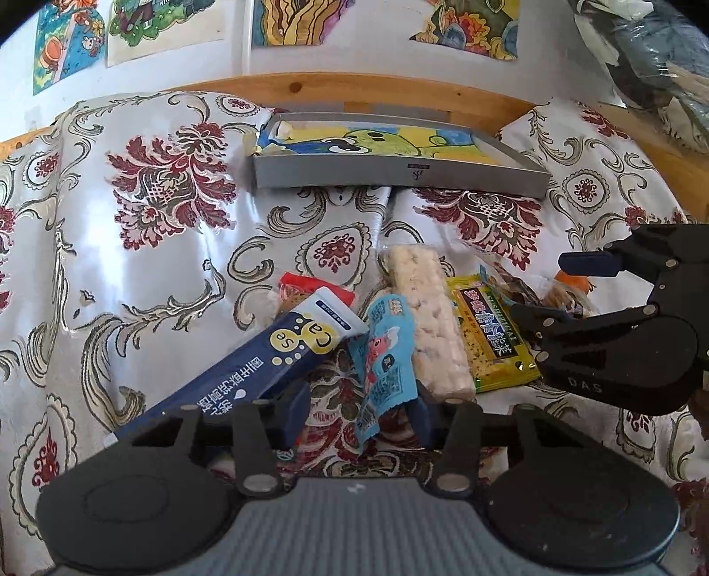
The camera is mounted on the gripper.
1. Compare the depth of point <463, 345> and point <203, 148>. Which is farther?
I think point <203, 148>.
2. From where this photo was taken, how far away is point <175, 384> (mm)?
176 mm, roughly.
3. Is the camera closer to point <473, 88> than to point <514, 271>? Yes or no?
No.
